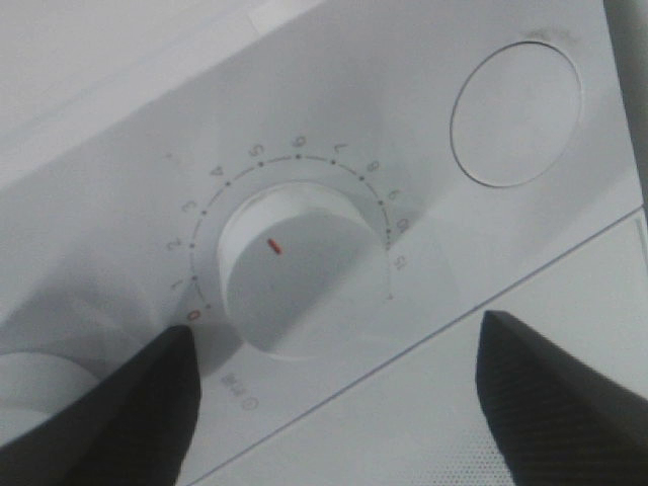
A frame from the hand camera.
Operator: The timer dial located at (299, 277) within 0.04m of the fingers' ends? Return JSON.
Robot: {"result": true}
